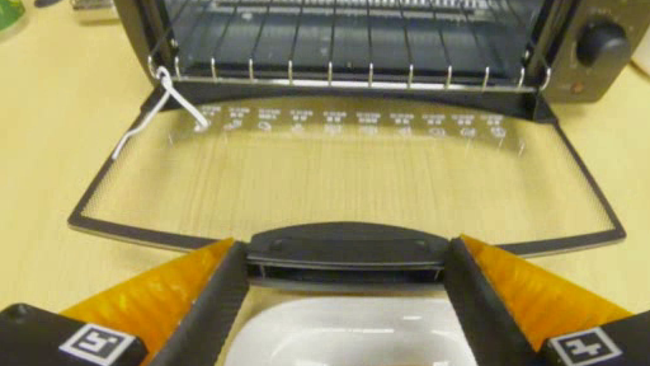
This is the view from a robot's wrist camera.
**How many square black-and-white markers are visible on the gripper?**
Two

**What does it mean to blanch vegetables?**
Boil them briefly, then cool them quickly

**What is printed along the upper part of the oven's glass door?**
A row of small white pictures and lettering runs across the glass.

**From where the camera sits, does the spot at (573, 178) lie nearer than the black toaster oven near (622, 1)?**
No.

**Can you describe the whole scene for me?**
A toaster oven sits on a pale wooden table with its glass door open, showing the wire rack inside. A gripper with black and orange fingers is at the door's handle, and a shiny white dish or plate is partly visible below it. A white twisted tie or cord hangs at the left side of the door.

